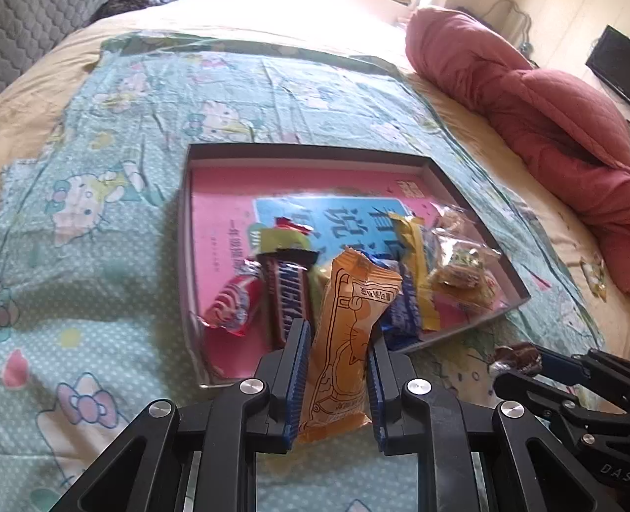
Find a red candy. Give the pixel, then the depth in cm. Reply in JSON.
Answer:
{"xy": [232, 309], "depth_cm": 17.9}

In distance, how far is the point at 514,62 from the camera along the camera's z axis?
605 mm

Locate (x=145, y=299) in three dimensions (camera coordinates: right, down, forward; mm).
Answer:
(-121, 31, 192)

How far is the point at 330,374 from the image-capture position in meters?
0.10

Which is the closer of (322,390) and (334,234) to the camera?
(322,390)

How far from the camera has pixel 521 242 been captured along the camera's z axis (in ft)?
1.24

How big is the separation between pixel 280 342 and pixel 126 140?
0.936 feet

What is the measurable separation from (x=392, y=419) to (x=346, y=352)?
0.03 m

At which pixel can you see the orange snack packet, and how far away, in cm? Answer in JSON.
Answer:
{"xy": [345, 346], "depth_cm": 10.0}

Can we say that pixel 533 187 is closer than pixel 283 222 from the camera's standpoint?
No

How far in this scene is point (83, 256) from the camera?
0.19m

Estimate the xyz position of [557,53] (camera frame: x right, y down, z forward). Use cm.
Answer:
(207.0, -177.7, 155.9)

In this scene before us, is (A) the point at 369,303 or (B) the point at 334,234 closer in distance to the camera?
(A) the point at 369,303

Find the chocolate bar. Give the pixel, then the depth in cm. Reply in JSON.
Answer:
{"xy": [281, 302], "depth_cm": 18.6}

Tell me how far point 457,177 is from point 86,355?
19.38 inches

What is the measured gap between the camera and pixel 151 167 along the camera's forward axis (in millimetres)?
269

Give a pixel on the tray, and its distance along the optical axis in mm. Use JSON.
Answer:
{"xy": [187, 257], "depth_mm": 208}

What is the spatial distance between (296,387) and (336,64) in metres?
0.68

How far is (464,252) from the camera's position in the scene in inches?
9.47

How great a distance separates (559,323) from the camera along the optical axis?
280 mm

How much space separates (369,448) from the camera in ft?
0.55
